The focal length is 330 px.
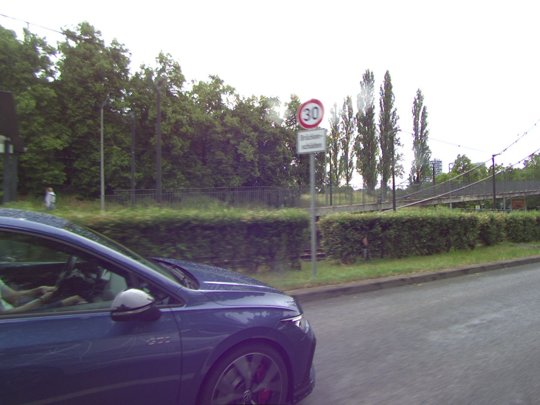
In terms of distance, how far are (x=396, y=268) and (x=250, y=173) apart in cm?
3454

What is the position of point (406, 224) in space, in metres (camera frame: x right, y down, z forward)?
(4.22, 0.67, 10.55)

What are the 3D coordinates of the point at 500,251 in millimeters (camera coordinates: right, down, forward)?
(7194, 1475, 10764)

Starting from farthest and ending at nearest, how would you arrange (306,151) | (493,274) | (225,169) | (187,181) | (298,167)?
(298,167) → (225,169) → (187,181) → (493,274) → (306,151)

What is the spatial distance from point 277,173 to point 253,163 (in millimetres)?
4154

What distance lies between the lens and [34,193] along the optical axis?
28235 mm

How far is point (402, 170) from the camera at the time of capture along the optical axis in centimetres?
7503

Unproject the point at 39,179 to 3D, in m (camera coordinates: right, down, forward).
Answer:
(-20.26, -1.94, 28.27)

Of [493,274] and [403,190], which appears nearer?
[493,274]

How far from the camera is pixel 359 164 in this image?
254 ft

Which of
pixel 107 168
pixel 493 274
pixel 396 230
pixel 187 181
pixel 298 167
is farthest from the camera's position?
pixel 298 167

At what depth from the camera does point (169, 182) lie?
114 ft

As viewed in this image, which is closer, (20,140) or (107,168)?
(20,140)

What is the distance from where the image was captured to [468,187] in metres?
28.6

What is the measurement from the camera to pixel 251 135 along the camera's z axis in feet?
136

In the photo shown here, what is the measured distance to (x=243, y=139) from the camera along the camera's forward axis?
4013 cm

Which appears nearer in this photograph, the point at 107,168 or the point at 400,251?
the point at 400,251

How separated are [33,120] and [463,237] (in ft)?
105

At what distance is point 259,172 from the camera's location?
43346 mm

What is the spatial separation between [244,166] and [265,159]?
344cm

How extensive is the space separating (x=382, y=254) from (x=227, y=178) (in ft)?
104

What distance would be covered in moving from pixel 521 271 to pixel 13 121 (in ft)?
47.4

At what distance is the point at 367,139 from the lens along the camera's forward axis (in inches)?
3136
